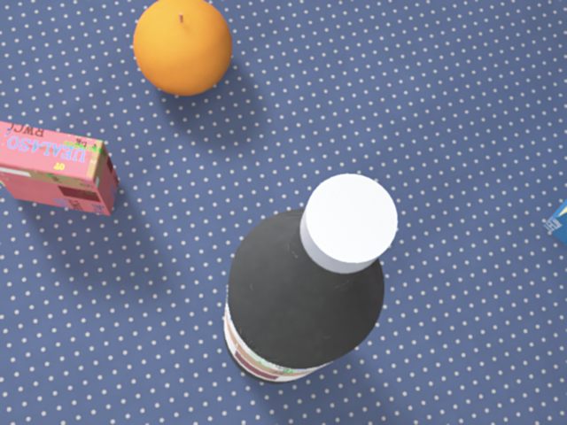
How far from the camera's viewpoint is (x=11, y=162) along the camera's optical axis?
448mm

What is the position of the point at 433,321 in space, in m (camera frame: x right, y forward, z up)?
(0.113, 0.528, -0.083)

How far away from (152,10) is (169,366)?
10.20 inches

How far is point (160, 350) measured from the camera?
1.652ft

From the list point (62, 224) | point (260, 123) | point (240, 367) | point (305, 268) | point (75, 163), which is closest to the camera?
point (305, 268)

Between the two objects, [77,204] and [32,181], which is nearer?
[32,181]

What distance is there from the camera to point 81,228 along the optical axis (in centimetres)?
52.3

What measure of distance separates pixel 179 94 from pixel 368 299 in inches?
11.17

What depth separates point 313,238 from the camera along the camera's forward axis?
22.5 cm

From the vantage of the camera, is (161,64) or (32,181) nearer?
(32,181)

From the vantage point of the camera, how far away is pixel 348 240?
22.6 cm

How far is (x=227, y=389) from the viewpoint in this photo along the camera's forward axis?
50.0cm

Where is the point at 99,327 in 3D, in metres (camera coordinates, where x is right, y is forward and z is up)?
(-0.133, 0.504, -0.083)

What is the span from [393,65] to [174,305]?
0.882 ft

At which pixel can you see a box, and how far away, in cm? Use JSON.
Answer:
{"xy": [57, 169], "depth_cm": 45.0}

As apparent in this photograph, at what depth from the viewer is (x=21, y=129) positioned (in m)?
0.455

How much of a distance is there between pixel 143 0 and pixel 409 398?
38.3cm

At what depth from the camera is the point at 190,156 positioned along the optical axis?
0.548 meters
